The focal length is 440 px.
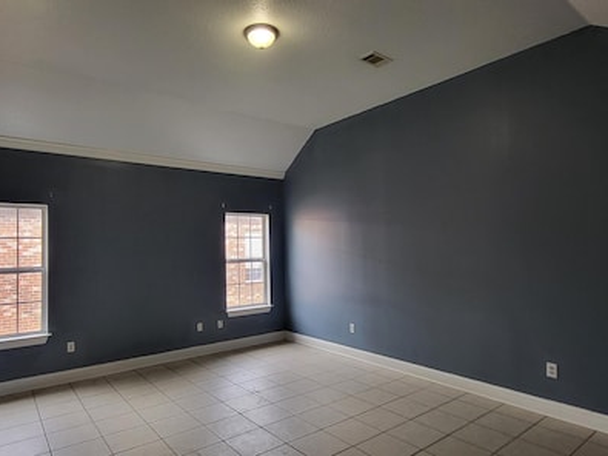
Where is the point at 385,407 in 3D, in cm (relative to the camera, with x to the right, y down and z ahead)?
(69, 152, 372)

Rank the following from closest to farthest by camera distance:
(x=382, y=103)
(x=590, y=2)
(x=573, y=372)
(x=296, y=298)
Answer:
(x=590, y=2) < (x=573, y=372) < (x=382, y=103) < (x=296, y=298)

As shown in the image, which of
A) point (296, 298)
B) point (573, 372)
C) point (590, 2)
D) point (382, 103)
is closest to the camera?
point (590, 2)

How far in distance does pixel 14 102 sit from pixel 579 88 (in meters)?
4.71

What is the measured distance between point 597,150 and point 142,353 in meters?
4.81

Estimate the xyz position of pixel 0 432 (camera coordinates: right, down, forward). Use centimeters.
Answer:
(-231, 156, 326)

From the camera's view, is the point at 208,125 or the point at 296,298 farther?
the point at 296,298

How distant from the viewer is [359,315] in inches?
201

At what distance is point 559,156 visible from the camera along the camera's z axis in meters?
3.46

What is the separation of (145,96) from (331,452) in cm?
359

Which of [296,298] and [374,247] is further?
[296,298]

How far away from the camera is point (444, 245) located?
13.9 feet

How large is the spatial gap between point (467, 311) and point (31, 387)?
13.9ft

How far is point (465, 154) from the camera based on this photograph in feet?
13.4

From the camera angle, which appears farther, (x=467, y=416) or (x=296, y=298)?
(x=296, y=298)

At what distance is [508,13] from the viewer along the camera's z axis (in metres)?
3.01

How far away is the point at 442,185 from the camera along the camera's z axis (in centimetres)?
426

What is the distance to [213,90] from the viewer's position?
4200 mm

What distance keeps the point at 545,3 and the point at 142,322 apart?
479cm

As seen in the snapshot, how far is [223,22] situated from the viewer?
2.96 m

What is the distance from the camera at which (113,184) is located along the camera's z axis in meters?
4.85

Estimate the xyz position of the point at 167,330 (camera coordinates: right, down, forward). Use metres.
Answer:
(-1.64, 1.23, 5.17)

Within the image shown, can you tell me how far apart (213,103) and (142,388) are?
298 cm
